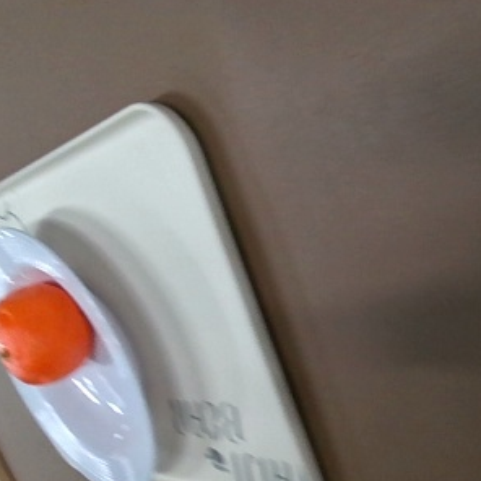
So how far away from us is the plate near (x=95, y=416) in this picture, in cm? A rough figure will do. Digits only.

53

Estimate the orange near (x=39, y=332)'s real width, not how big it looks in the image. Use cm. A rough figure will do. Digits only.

7

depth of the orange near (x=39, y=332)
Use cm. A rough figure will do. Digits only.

44

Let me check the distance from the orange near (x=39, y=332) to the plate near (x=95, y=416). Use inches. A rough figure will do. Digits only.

5

